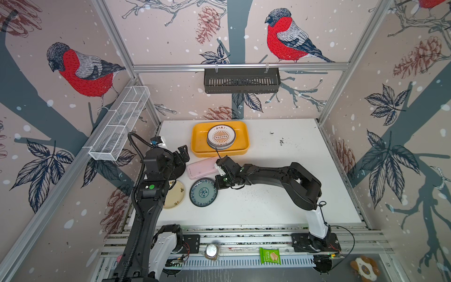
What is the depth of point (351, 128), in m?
0.94
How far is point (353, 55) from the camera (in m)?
0.89
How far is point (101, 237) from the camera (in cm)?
74.1
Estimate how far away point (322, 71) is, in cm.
98.6
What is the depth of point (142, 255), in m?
0.41
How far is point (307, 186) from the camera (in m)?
0.54
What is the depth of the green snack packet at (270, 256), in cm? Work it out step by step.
Edges: (259, 255), (280, 257)
Actual size ≈ 8.6 cm
Size in the image = sqrt((280 - 259)^2 + (257 - 255)^2) = 21 px
Focal length ≈ 170 px
Depth = focal length * actual size / size in the image = 170 * 8.6 / 21 = 69.6 cm
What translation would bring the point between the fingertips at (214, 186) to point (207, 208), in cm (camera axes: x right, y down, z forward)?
-2.8, 9.1, -6.0
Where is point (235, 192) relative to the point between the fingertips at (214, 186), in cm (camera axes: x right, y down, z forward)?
11.0, 2.9, -0.6
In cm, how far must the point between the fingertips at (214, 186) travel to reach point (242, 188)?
18.2
